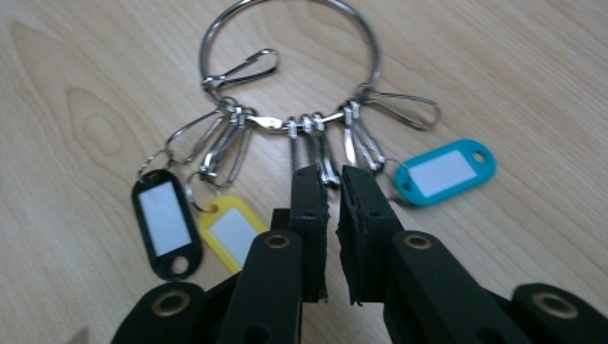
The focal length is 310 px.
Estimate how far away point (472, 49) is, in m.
0.158
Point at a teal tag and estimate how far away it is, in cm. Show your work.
Pixel: (438, 175)
Edges: (435, 149), (454, 195)
Apparent size = √((454 - 435)² + (195 - 149)²) = 50 px
Physical size ≈ 2.2 cm
Depth = focal length · physical size / apparent size = 310 · 2.2 / 50 = 13.6 cm
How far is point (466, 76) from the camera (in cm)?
15.3
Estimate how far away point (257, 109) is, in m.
0.147
